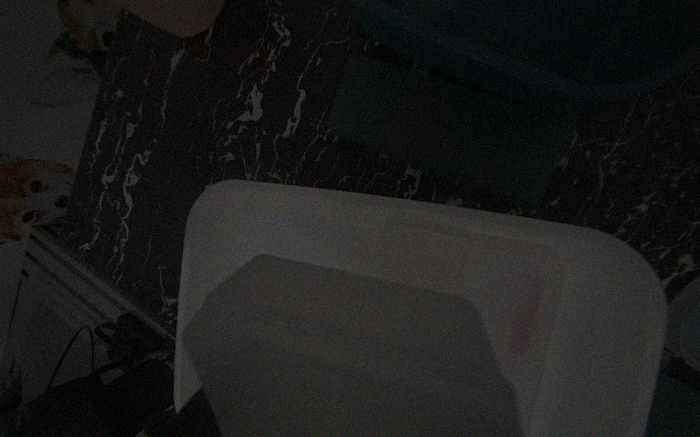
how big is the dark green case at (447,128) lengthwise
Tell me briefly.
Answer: 19.2 cm end to end.
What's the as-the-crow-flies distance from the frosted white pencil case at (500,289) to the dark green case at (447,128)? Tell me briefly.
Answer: I get 13.7 cm.
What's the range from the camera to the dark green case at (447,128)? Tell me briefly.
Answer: Roughly 21.2 cm from the viewpoint.
